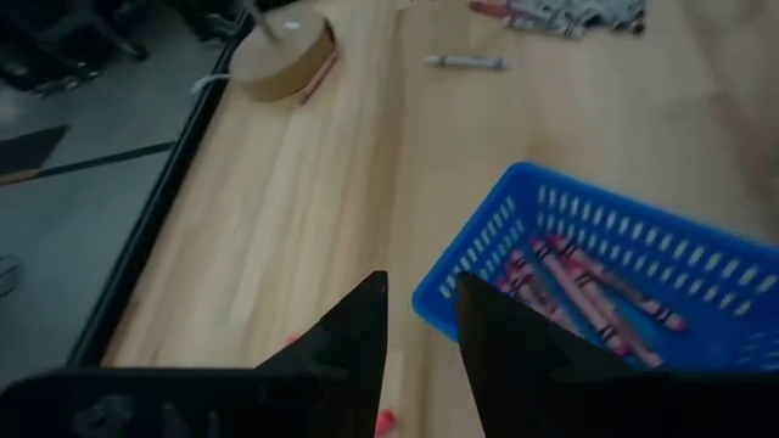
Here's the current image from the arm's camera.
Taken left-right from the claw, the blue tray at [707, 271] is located 0.149m to the right.
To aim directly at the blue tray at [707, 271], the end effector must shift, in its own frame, down.
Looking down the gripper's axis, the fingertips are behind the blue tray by 0.081m.
